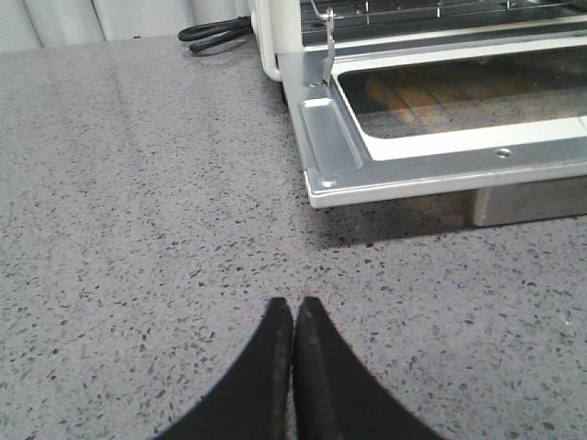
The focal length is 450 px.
<question>I need to know which is nearer the camera, the spot at pixel (x=275, y=137) or the spot at pixel (x=491, y=193).</question>
<answer>The spot at pixel (x=491, y=193).</answer>
<question>In three-dimensional space, how far apart are the spot at pixel (x=236, y=92) and the spot at pixel (x=459, y=26)?</question>
<answer>About 17.8 cm.</answer>
<question>How far from the camera would you say the spot at pixel (x=236, y=92) is?</question>
<answer>About 37.7 cm.</answer>
<question>So is the spot at pixel (x=481, y=161) further from the camera than 41 cm, would you say? Yes or no?</question>
<answer>No.</answer>
